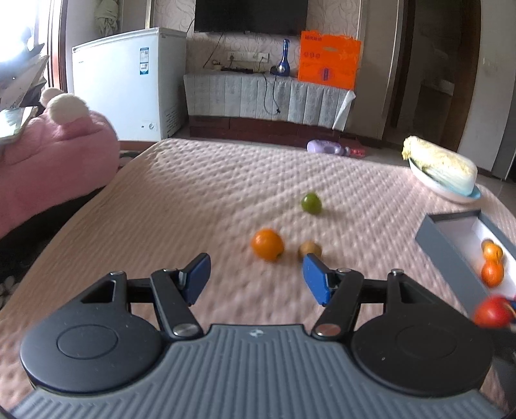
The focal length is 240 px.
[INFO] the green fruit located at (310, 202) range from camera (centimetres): 31.0
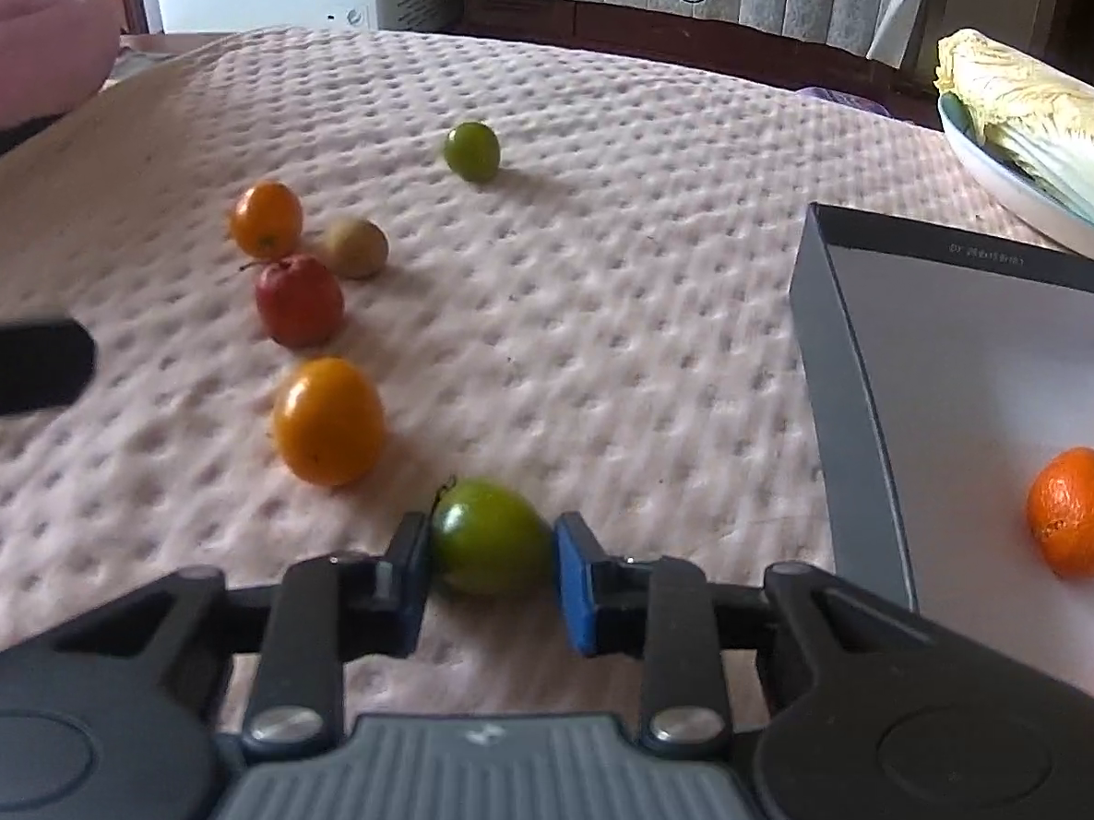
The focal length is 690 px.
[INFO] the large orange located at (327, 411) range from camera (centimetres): 17.7
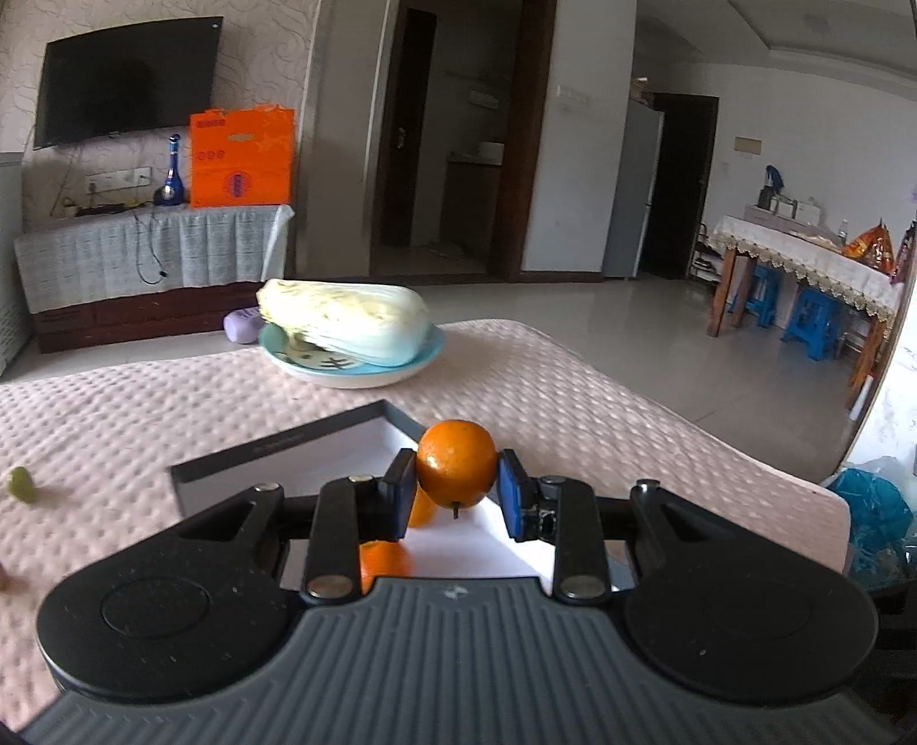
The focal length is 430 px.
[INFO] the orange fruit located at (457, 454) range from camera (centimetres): 13.7
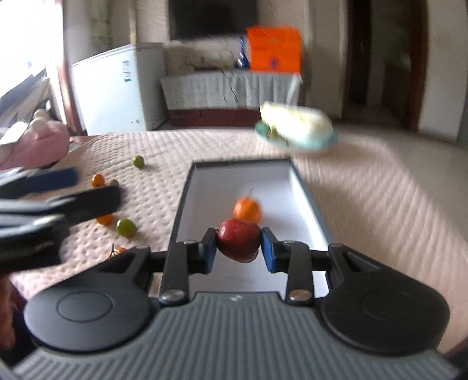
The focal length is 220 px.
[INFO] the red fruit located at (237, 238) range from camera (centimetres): 12.4
